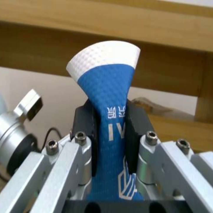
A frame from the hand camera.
[request] Give me the depth of the point at [42, 48]. Round it. Tell me briefly.
[reply] Close to 0.75m.
[request] In this picture, how far from the camera is the point at [187, 37]? Round it. Tell me briefly.
[reply] I'd estimate 0.48m.
[request] From the camera's point of view, is the point at [160, 43] more than 0.3m away? (yes/no)
[reply] yes
[request] Could you estimate how far the point at [28, 12] is from the camera? Round it. Tell me briefly.
[reply] It's about 0.43m away.
[request] quick q: the point at [162, 86] under 1m from the cam? (yes/no)
[reply] yes
[request] In terms of distance from the camera, by what margin does the point at [78, 97] exceed the point at [171, 84]? Round it. Tell me briefly.
[reply] by 0.27m
